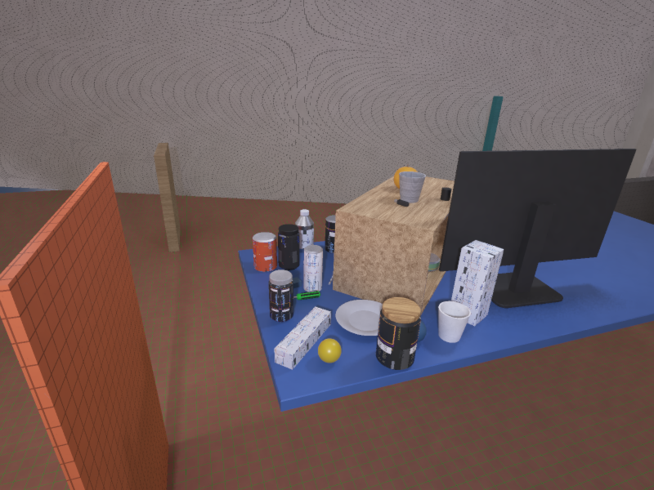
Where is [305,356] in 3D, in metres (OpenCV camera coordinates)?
(-0.049, 0.251, 0.849)

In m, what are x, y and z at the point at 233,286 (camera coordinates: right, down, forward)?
(-0.693, 0.306, 2.794)

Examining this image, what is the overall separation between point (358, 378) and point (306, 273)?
362 millimetres

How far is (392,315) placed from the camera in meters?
0.77

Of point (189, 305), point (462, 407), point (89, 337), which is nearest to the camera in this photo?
point (89, 337)

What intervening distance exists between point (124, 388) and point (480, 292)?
95.1cm

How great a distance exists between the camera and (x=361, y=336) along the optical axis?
0.92 meters

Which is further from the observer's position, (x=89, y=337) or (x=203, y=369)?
(x=203, y=369)

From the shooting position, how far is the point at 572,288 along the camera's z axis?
1160 millimetres

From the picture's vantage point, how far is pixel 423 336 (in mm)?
881

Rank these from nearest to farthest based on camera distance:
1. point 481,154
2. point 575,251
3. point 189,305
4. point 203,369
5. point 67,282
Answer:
point 67,282 < point 481,154 < point 575,251 < point 203,369 < point 189,305

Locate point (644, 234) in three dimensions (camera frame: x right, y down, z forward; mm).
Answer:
(1335, -43, 1585)

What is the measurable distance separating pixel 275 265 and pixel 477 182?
63.9 centimetres

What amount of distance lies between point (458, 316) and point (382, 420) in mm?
1045

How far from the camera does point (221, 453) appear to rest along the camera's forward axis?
1580 mm

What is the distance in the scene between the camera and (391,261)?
980 millimetres

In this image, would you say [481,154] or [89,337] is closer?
[89,337]

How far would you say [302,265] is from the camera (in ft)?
4.09

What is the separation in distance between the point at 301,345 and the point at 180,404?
129.3 centimetres

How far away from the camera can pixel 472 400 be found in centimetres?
187.9

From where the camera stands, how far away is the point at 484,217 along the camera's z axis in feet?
3.29

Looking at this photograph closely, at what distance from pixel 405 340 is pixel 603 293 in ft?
2.51
